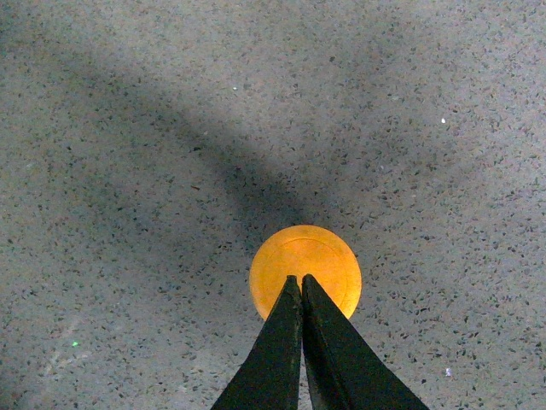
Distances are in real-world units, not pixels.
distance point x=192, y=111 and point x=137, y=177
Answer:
About 5.3cm.
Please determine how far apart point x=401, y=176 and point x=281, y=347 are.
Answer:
About 15.0cm.
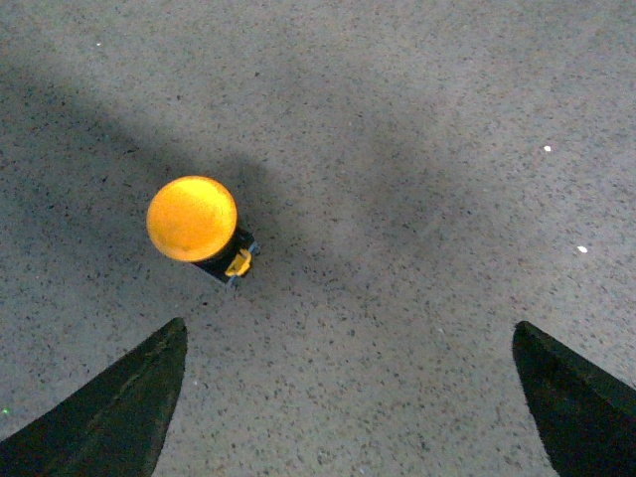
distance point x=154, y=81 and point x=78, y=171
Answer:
About 8.1cm.
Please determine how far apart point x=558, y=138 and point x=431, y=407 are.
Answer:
About 19.7cm.
